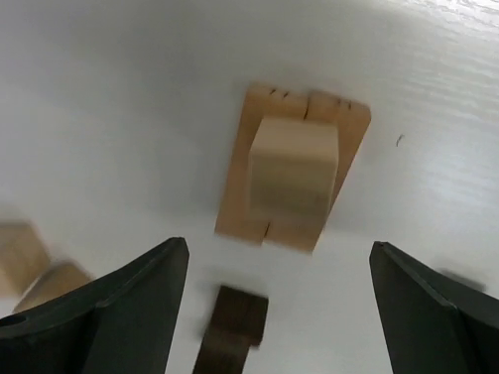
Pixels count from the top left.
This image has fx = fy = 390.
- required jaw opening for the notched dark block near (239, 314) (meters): 0.03
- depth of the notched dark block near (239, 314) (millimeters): 215
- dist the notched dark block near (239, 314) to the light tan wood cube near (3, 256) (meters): 0.13
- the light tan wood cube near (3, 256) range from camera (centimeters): 20
